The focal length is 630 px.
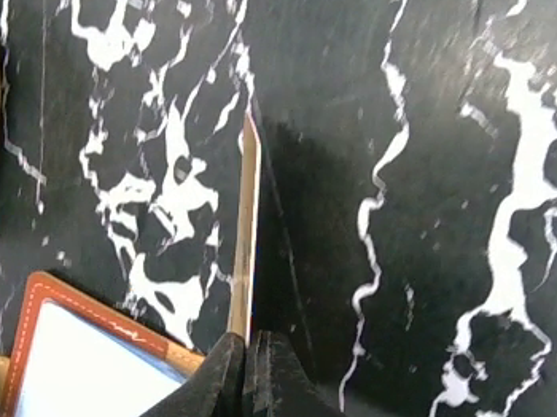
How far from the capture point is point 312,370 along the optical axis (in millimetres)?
183

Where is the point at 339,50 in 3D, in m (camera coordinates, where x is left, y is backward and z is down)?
(-0.016, -0.171, -0.042)

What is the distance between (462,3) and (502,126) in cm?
3.1

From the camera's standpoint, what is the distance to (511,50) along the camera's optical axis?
15.5 cm

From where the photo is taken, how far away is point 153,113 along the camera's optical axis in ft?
0.638

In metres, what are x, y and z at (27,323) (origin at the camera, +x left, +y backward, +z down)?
(0.090, -0.221, 0.041)

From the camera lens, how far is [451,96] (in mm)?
161

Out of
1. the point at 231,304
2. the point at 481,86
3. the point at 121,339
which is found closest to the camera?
the point at 481,86

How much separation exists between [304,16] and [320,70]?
0.015 m

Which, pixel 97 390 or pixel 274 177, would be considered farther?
pixel 97 390

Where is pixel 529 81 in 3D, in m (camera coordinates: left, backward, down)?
(-0.060, -0.154, -0.030)

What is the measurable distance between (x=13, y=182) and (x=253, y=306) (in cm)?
9.8

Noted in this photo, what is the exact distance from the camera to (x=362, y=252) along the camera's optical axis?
174 mm

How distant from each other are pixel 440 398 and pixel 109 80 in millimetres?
138

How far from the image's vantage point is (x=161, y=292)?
20.1 cm

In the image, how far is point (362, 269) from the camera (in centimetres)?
17.4

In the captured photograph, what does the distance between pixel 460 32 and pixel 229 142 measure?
2.73 inches

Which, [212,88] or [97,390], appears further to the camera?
[97,390]

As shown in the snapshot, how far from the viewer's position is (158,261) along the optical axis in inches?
7.87

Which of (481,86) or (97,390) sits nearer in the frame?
(481,86)

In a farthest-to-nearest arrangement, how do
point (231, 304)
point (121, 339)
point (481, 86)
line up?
point (121, 339) > point (231, 304) > point (481, 86)

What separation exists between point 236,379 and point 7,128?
0.145 metres

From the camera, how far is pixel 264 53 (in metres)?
0.179
